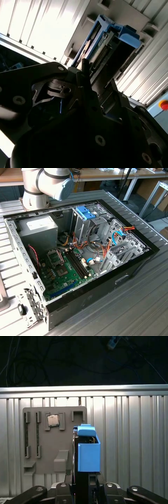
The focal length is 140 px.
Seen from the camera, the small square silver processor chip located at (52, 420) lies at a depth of 431 mm.
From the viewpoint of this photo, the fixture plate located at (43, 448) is 440 mm away.
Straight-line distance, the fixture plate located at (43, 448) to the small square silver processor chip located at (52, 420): 96 mm.
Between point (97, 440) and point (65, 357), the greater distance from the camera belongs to point (65, 357).
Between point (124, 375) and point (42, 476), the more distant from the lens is point (124, 375).
